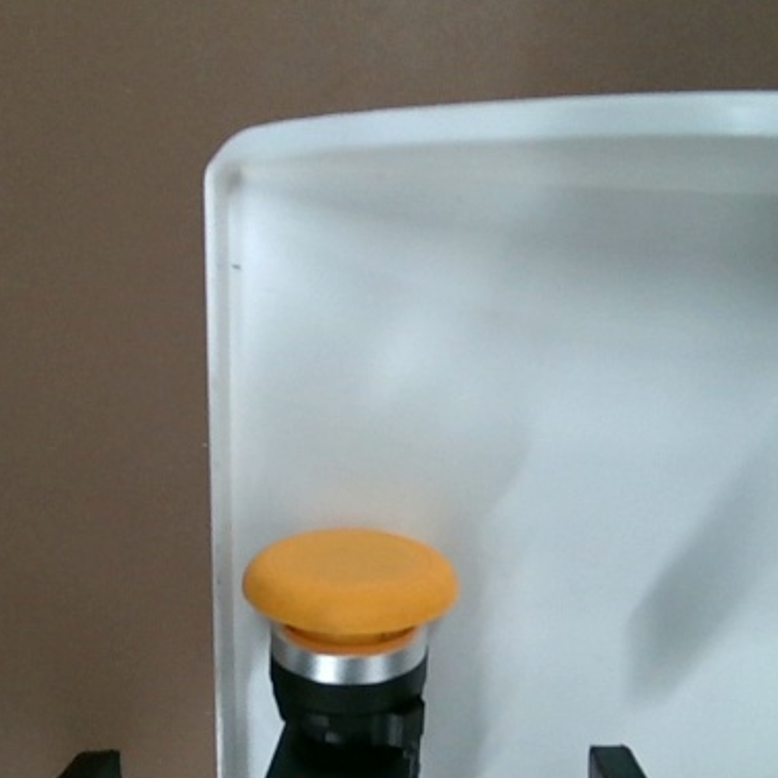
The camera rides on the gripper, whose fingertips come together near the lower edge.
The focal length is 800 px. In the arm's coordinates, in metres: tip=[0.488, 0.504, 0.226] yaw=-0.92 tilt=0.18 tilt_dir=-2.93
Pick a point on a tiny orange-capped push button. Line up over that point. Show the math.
Tiny orange-capped push button: at (350, 685)
Where the gripper would land: (355, 762)
Gap right in the picture ≈ 0.001 m
Gap up in the picture ≈ 0.024 m
Picture right, in the arm's axes = (cos(yaw), sin(yaw)) = (cos(-0.92), sin(-0.92)) = (0.606, -0.796)
Picture up, in the arm's axes = (-sin(yaw), cos(yaw)) = (0.796, 0.606)
Move = gap right × picture right + gap up × picture up = 0.001 × (0.606, -0.796) + 0.024 × (0.796, 0.606) = (0.020, 0.014) m
New position = tip + move = (0.488, 0.504) + (0.020, 0.014) = (0.508, 0.518) m
Length of the move = √(0.020² + 0.014²) = 0.024 m
Lined up to begin with (within 0.02 m)? 0.024 ≥ 0.02, so no
